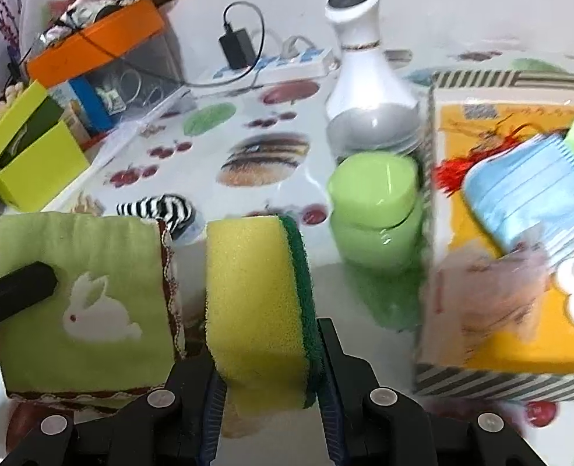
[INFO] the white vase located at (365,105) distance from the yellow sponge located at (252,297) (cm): 23.0
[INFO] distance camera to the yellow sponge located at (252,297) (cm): 8.9
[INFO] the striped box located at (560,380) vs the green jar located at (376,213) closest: striped box
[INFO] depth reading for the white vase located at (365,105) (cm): 27.2
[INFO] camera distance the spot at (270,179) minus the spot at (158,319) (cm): 14.8
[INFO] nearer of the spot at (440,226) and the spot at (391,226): spot at (391,226)
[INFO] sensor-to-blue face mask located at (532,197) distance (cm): 17.5
